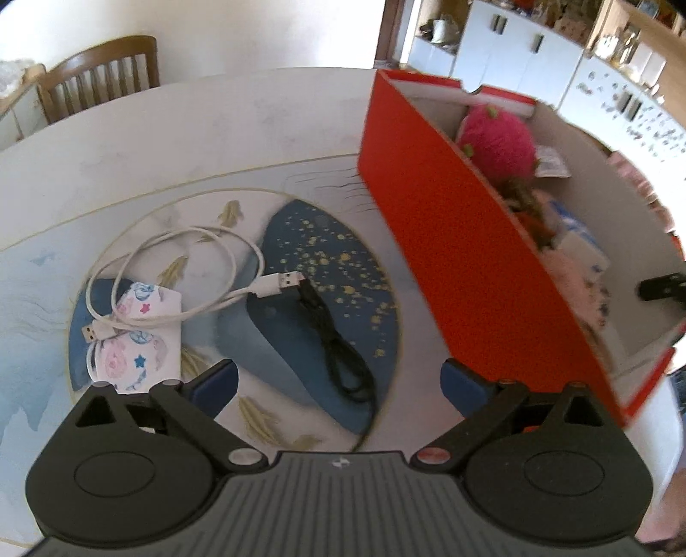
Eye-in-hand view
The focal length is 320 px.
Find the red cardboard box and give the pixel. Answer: (450,223)
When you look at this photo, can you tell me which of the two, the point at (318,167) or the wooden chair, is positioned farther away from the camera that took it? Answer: the wooden chair
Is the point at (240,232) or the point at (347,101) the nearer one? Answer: the point at (240,232)
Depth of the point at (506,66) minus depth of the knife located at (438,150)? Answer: not in the image
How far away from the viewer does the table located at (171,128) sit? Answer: 13 inches
